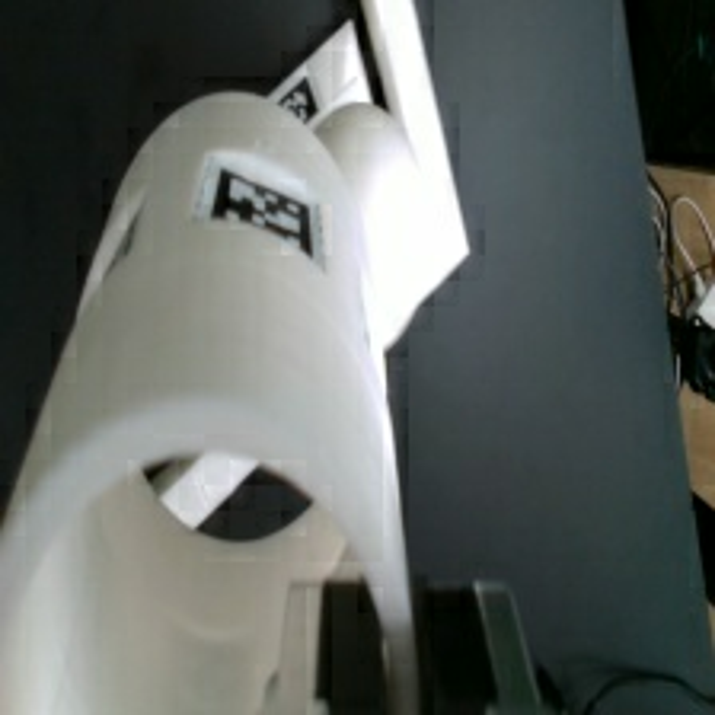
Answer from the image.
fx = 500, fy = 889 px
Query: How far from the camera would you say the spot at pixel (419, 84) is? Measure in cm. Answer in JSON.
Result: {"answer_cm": 30.1}
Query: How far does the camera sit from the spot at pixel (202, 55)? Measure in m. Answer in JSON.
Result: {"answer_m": 0.303}
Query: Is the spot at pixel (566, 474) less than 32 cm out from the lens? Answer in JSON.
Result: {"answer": false}
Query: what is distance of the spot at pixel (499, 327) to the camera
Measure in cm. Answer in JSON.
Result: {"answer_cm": 37.1}
